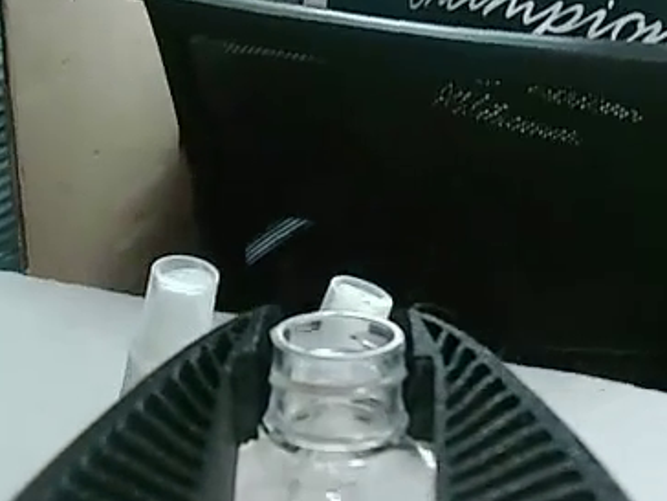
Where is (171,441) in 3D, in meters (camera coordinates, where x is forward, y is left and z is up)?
(0.102, 0.020, -0.023)

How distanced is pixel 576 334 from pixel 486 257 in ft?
0.31

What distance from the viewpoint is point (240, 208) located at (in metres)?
0.67

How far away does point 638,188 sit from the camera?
0.55 metres

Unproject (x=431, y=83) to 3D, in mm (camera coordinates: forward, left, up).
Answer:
(529, -63, 107)

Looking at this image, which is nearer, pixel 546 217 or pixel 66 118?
pixel 546 217

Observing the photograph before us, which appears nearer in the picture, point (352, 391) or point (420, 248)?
point (352, 391)

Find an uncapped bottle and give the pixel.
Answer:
(336, 498)

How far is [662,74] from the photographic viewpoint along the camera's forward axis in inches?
19.12

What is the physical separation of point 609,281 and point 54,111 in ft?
2.88

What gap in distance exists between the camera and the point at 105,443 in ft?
0.33

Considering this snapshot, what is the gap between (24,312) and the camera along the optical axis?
0.55 metres

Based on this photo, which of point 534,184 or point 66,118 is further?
point 66,118

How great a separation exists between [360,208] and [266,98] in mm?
110

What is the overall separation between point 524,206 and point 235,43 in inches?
9.00

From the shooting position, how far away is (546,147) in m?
0.54

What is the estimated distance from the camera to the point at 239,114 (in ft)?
1.99

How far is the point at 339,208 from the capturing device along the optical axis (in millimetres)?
633
